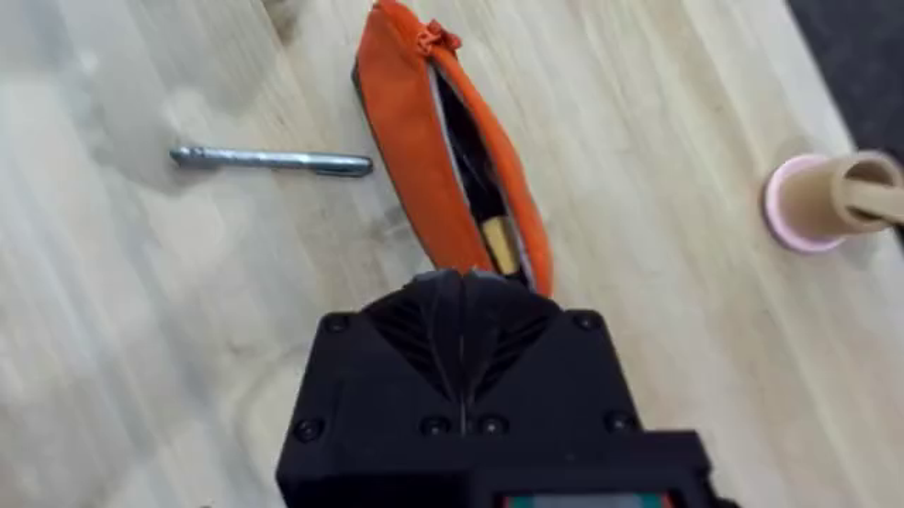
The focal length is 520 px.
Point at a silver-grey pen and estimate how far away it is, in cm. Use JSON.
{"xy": [334, 164], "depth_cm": 38.1}
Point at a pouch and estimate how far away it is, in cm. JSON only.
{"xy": [449, 155], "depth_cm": 30.4}
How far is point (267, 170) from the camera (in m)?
0.384
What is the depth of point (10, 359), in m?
0.352
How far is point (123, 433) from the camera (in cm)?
35.7
